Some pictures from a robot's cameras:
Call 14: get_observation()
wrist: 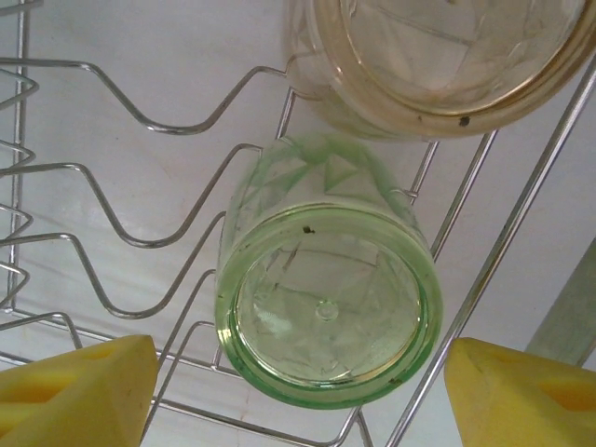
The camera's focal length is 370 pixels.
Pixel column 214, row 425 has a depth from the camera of 24 centimetres.
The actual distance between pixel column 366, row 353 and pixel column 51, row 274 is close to 20 centimetres.
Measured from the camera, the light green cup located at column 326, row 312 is 9 centimetres away.
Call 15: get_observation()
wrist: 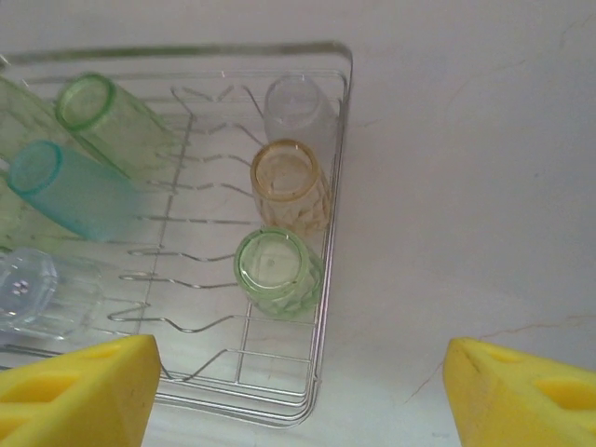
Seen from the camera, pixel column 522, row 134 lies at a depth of 37 centimetres.
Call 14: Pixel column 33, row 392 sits 7 centimetres from the camera.
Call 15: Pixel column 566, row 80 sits 38 centimetres from the camera.
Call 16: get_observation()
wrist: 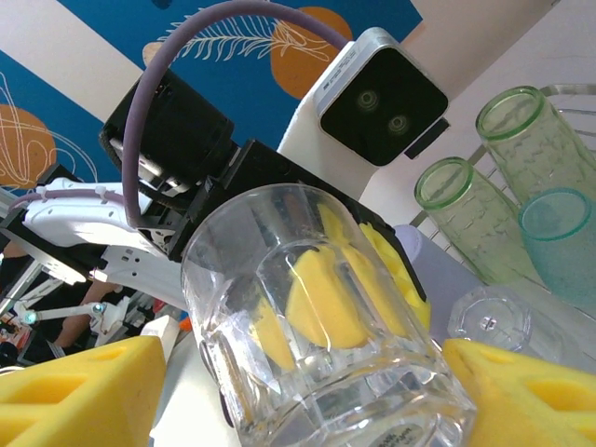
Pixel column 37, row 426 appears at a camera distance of 6 centimetres.
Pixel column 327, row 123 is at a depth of 15 centimetres.
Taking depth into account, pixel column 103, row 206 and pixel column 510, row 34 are 79 centimetres apart.
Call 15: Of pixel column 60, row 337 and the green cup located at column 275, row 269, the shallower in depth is the green cup located at column 275, row 269.
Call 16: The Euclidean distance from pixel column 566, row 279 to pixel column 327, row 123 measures 28 centimetres.
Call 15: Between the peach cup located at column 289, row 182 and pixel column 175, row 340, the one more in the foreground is the peach cup located at column 289, row 182.
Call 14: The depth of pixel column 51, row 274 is 21 centimetres.
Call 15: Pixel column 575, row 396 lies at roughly 7 centimetres from the camera.
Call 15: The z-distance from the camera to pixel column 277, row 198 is 29 centimetres.
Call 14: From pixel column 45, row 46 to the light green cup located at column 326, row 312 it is 18 centimetres.
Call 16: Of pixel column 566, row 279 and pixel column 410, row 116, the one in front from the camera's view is pixel column 410, row 116.
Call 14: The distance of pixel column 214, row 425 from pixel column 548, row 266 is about 22 centimetres.
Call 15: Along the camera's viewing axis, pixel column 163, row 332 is 37 centimetres out.
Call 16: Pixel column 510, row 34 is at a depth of 71 centimetres.
